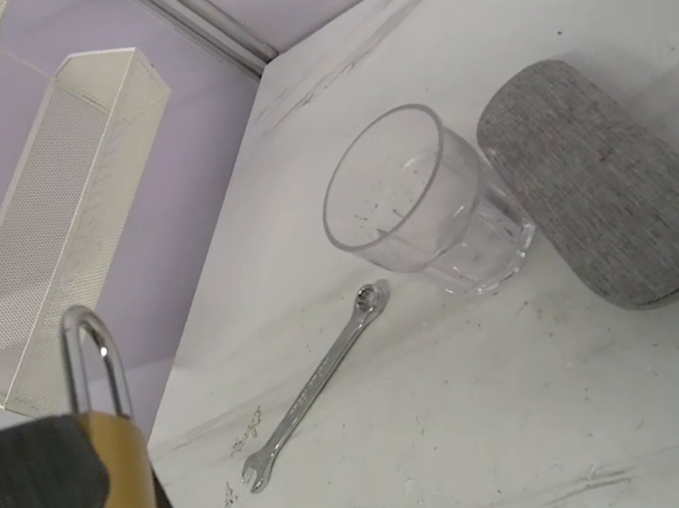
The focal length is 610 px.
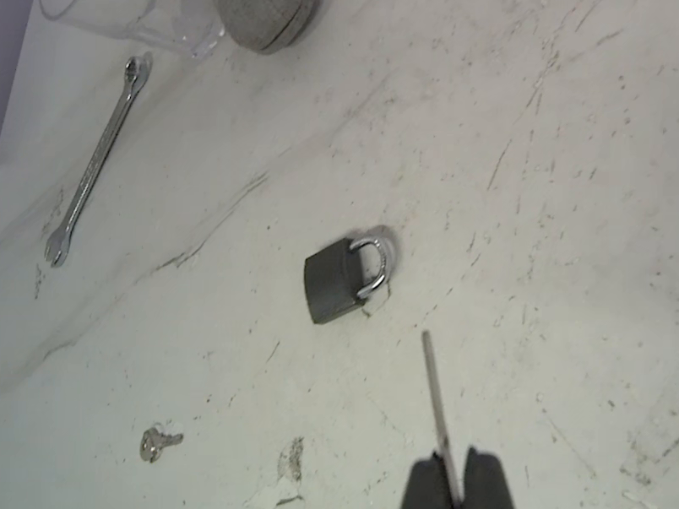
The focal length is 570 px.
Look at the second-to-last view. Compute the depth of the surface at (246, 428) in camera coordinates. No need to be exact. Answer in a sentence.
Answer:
The depth is 20 in.
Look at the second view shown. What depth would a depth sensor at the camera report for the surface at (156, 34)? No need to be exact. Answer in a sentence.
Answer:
It's about 15 in away.
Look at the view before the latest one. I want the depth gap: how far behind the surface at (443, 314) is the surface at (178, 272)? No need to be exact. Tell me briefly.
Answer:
Just about 11 in.
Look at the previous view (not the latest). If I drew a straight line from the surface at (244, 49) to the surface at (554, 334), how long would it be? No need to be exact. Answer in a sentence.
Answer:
The distance is about 22 in.
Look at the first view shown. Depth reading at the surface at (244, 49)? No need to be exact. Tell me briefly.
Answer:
Depth: 31 in.
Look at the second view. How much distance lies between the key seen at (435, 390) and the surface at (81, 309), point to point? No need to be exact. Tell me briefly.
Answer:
roughly 13 in
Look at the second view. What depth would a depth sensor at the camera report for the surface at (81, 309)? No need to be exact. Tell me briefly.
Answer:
Estimated at 19 in.
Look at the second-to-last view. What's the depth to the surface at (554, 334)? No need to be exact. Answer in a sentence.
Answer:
That's 14 in.
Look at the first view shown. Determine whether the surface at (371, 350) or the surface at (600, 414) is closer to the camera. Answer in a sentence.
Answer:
The surface at (600, 414) is closer.
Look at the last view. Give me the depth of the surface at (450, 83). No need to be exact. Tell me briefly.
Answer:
Estimated at 10 in.
